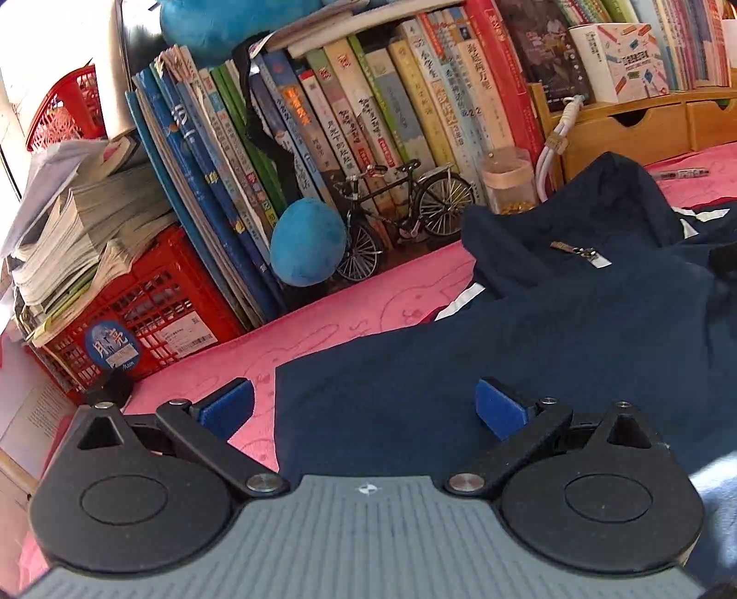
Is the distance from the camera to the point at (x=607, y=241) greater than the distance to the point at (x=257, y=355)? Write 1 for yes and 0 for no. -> 0
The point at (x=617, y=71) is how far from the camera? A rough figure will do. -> about 23 cm
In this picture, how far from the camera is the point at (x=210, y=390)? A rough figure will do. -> about 29 cm
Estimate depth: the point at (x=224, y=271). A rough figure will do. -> about 32 cm
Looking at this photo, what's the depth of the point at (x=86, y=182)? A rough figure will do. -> about 23 cm
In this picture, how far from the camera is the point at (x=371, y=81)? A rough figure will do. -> about 28 cm
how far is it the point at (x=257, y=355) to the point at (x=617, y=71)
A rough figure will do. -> about 48 cm
